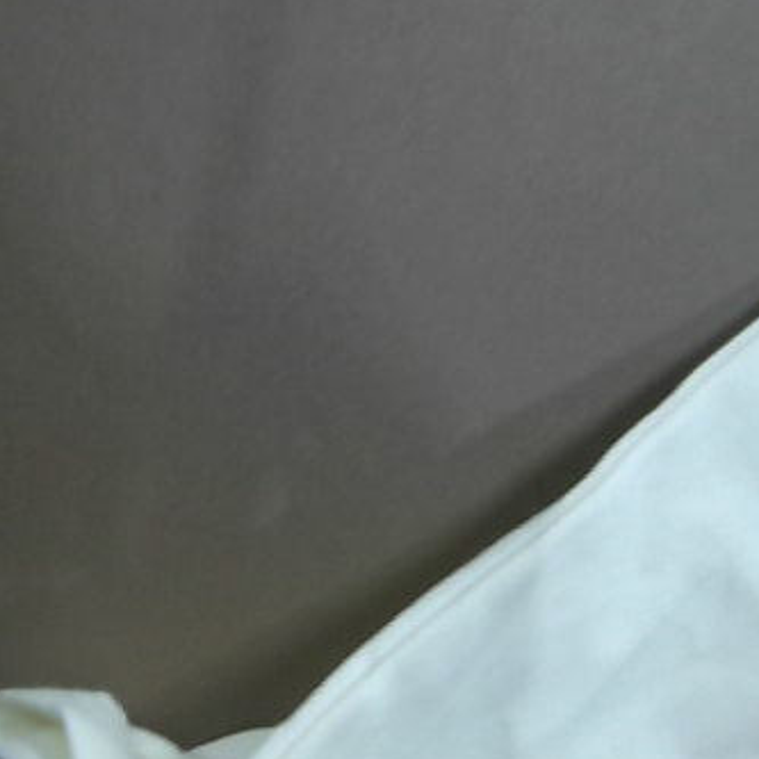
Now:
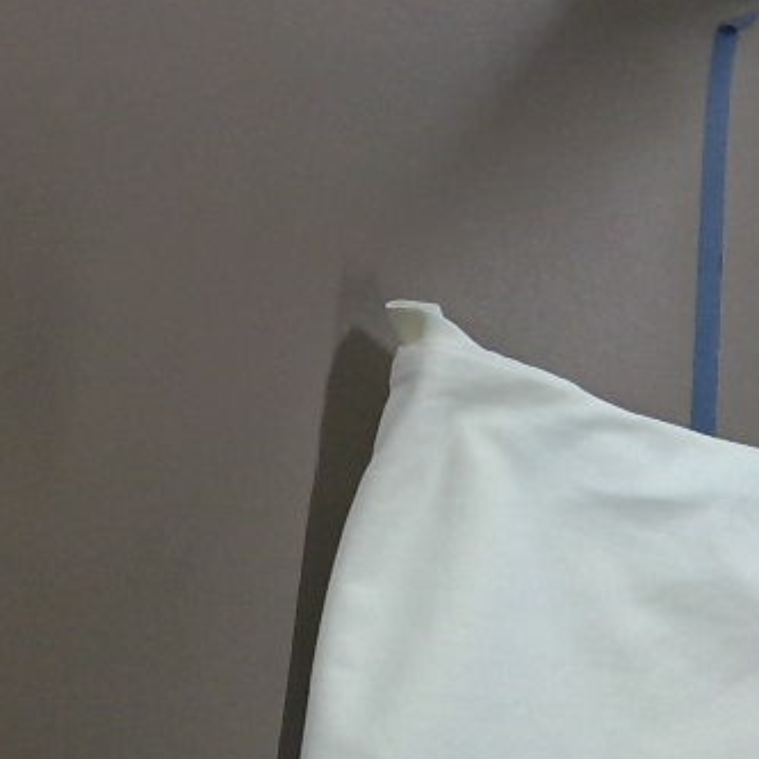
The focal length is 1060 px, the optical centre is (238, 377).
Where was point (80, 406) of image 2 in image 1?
out of view
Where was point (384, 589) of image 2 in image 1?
out of view
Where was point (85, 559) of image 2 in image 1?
out of view
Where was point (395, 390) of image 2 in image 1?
out of view
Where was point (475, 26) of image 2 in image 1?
out of view
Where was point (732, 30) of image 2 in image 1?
out of view
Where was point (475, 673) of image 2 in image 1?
out of view
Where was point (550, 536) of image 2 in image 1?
out of view
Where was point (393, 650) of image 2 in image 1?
out of view
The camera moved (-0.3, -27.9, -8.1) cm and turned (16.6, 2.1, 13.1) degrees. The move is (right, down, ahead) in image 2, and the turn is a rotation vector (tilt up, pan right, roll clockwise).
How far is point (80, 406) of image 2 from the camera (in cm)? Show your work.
Same point in image 1: out of view, so can't triangulate
Estimated depth ≈ 33.0 cm
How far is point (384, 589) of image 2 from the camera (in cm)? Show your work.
Same point in image 1: out of view, so can't triangulate
Estimated depth ≈ 33.0 cm
